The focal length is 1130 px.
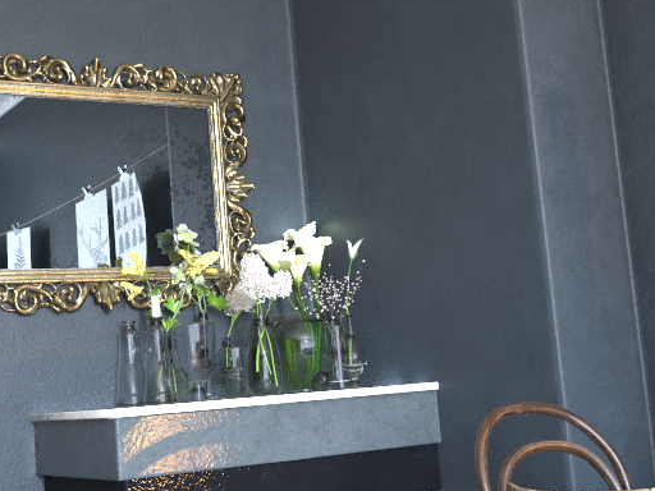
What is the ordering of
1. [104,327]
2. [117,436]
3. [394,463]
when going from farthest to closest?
1. [104,327]
2. [394,463]
3. [117,436]

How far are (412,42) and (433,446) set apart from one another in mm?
1176

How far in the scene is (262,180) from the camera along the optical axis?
3.76 metres

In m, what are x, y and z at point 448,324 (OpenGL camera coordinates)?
(0.34, -0.22, -3.22)

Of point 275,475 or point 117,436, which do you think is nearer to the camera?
point 117,436

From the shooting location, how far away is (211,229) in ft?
11.8

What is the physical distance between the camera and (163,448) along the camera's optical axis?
109 inches

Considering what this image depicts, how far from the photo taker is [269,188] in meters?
3.77

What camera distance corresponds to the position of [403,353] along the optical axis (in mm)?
3393

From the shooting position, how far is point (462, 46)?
3.16m

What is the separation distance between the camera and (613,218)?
3049mm

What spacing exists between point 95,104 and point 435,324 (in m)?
1.23

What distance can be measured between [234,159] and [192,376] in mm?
791

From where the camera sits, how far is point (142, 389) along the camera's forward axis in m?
3.33

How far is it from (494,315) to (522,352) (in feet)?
0.46

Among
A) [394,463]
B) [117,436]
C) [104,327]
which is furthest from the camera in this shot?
[104,327]

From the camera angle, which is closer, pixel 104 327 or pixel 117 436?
pixel 117 436

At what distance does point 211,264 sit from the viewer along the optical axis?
3.59 metres

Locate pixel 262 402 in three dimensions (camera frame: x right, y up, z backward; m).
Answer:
(-0.17, -0.41, -2.94)

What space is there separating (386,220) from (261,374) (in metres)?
0.61

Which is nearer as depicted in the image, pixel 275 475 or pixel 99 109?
pixel 275 475

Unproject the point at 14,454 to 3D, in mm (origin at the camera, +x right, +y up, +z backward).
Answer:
(-883, -591, -3179)

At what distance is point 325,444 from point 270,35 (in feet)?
4.96
